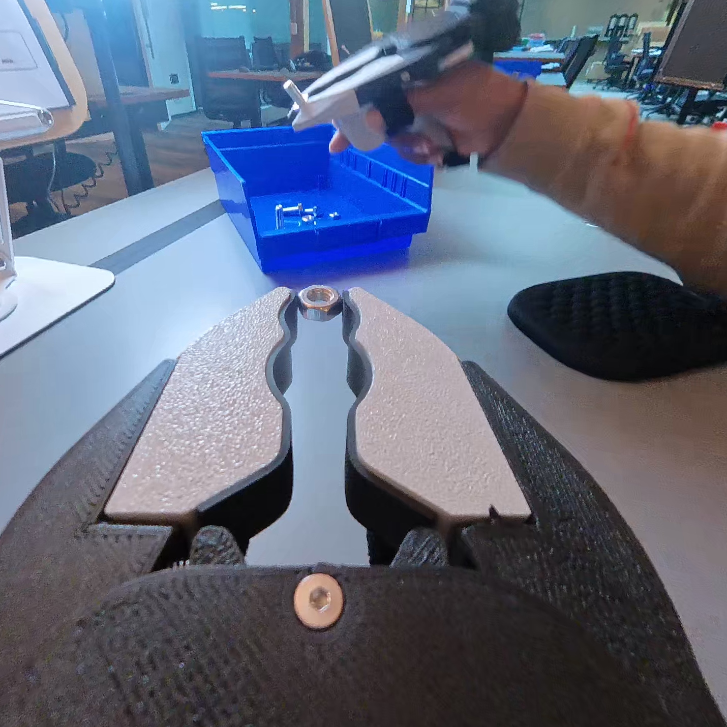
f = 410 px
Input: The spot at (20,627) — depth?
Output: The spot at (20,627) sits about 0.05 meters away.
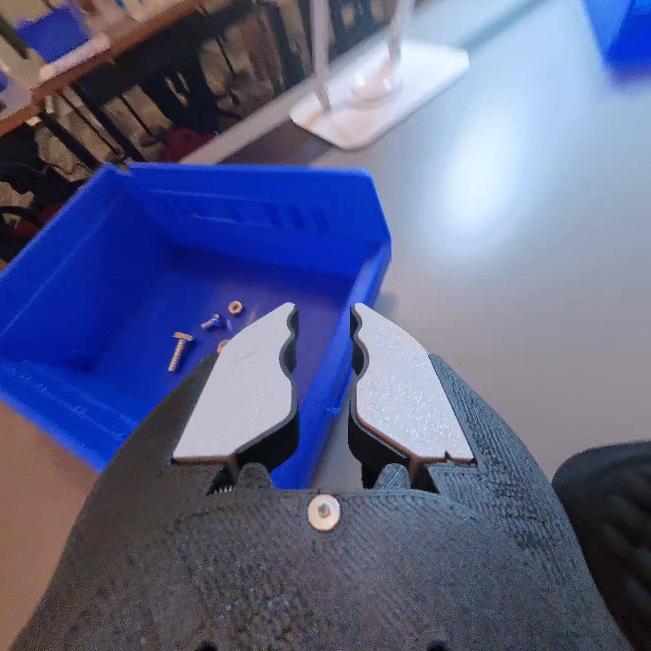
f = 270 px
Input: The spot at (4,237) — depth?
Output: The spot at (4,237) sits about 1.45 meters away.
